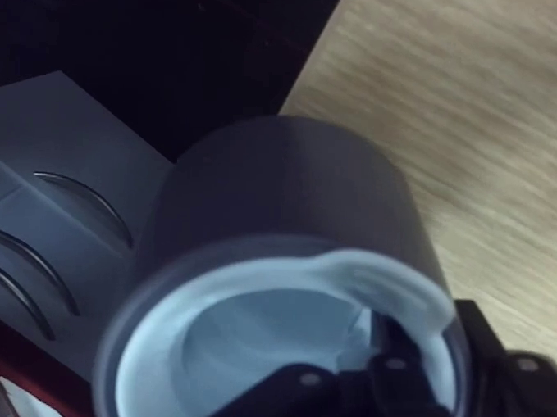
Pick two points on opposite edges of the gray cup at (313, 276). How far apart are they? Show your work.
Physical size ≈ 7.3 cm
Edge pixels: (124, 302), (436, 260)
Apparent size = √((436 − 124)² + (302 − 260)²) = 315 px
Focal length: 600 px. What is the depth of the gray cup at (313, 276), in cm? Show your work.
Depth = focal length × physical size ÷ apparent size = 600 × 7.3 ÷ 315 = 13.9 cm
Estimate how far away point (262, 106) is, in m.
1.016
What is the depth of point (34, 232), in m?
0.670
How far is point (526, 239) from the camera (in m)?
0.211
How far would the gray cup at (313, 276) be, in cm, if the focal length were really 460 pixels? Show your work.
Depth = focal length × physical size ÷ apparent size = 460 × 7.3 ÷ 315 = 10.7 cm
